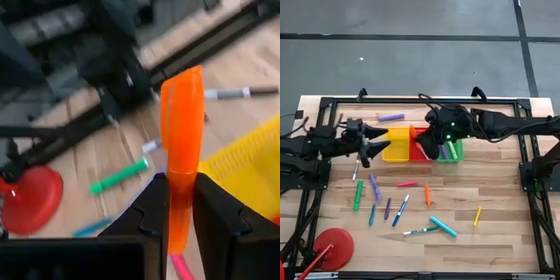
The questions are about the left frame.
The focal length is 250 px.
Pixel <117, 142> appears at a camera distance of 0.54 m.
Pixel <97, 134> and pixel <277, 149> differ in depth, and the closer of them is pixel <277, 149>.
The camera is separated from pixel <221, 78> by 0.49 m.
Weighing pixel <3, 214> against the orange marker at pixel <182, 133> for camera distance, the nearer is the orange marker at pixel <182, 133>.
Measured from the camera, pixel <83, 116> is 0.61 m away.
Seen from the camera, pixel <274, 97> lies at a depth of 0.41 m.
